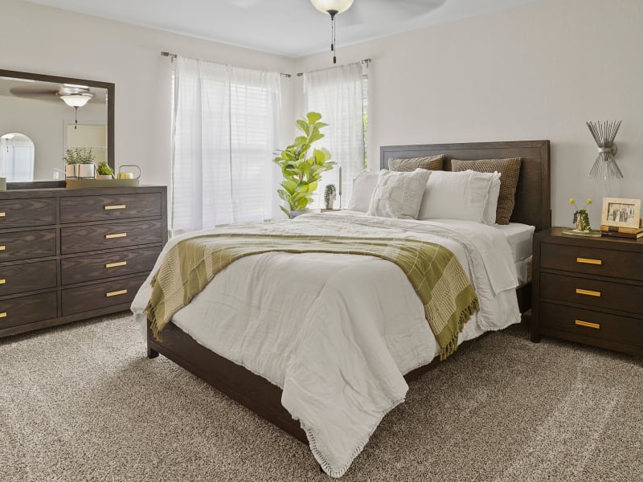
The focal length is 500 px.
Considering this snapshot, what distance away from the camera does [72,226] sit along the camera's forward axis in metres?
3.61

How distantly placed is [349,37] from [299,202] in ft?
5.38

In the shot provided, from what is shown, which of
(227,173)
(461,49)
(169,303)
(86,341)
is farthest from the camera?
(227,173)

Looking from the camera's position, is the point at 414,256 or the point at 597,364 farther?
the point at 597,364

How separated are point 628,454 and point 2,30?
4541 millimetres

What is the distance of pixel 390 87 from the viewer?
4.63 m

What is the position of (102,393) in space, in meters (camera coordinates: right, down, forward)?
(-1.10, 0.77, 2.58)

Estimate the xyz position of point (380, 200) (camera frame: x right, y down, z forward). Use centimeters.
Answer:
(43, -30, 364)

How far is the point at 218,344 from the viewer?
2.31 metres

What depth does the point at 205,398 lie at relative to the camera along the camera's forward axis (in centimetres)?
250

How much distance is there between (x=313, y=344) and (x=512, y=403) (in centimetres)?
115

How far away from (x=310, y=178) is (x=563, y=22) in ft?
8.34

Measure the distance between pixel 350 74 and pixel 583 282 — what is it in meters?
3.04

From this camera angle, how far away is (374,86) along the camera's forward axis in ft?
15.6

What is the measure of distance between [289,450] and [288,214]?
3248 millimetres

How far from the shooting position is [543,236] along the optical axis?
10.1 ft

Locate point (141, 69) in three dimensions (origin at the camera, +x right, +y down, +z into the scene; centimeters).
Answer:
(-155, -148, 440)

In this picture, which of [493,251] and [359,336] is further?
[493,251]

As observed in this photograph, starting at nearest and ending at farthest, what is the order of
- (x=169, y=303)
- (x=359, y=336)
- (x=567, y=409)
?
(x=359, y=336)
(x=567, y=409)
(x=169, y=303)

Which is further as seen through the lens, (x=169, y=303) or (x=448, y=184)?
(x=448, y=184)

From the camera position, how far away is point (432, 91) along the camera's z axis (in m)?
4.29

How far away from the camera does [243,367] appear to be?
219 centimetres

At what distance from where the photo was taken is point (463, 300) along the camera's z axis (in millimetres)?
2490
